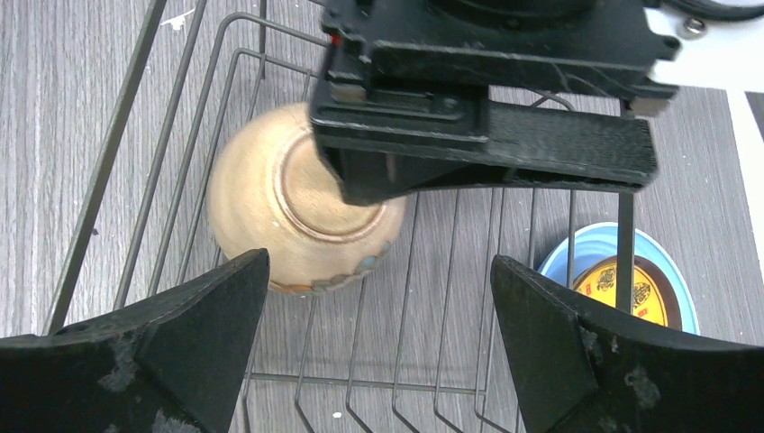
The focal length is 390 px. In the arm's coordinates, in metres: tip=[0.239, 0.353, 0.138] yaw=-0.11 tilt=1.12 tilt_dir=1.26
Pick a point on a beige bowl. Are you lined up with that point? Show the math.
Beige bowl: at (279, 211)
Where the gripper would land if lowered vertically: (343, 268)
Gap right in the picture ~ -0.032 m
Gap up in the picture ~ 0.024 m
Picture right, in the arm's axes = (cos(yaw), sin(yaw)) = (cos(-0.11), sin(-0.11)) = (0.994, -0.110)
Picture up, in the arm's axes = (-sin(yaw), cos(yaw)) = (0.110, 0.994)
Move = gap right * picture right + gap up * picture up = -0.032 * (0.994, -0.110) + 0.024 * (0.110, 0.994) = (-0.029, 0.027) m
Target = tip + move = (0.239, 0.353) + (-0.029, 0.027) = (0.210, 0.380) m
Length of the move = sqrt((-0.029)**2 + 0.027**2) = 0.040 m
Lined up (within 0.02 m)? 0.040 >= 0.02, so no
